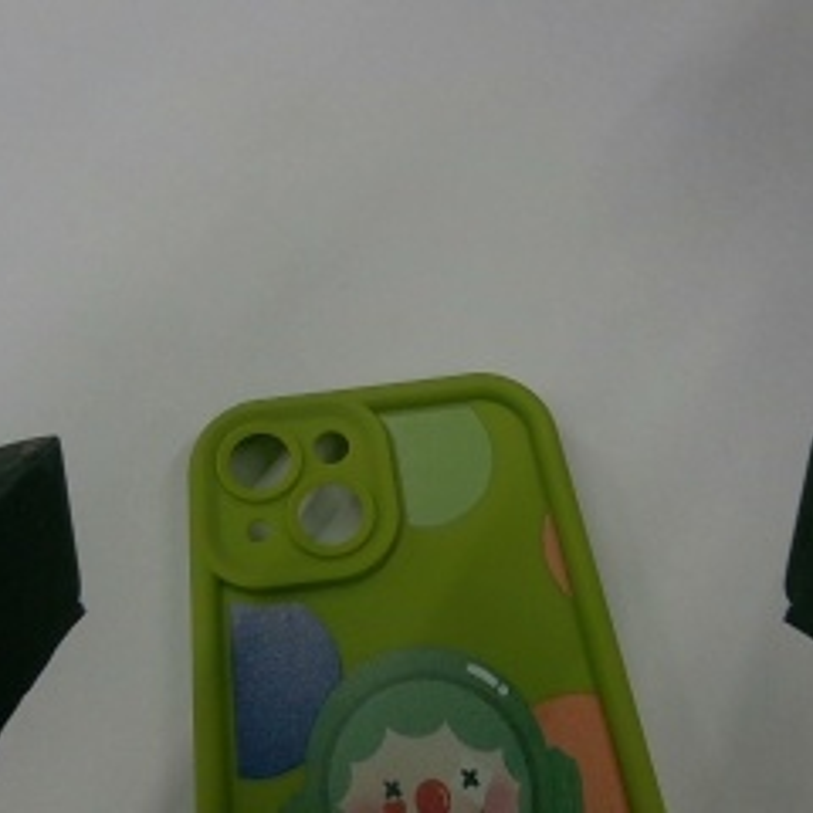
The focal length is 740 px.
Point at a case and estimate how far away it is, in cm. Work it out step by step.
Pixel: (401, 594)
Opposite edges: (191, 592), (601, 592)
Size in pixels = 601 - 191 = 410 px
Actual size: about 7.6 cm
Depth = focal length * actual size / size in pixels = 740 * 7.6 / 410 = 13.7 cm
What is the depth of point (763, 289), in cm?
18.8
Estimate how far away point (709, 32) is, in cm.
23.9
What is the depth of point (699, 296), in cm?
18.8
